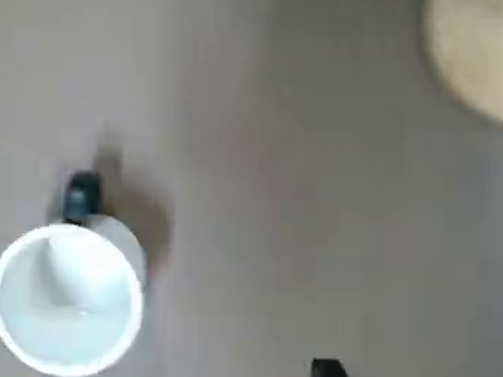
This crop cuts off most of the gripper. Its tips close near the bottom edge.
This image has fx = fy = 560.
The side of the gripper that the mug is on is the left.
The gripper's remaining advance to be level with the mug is 269 mm.
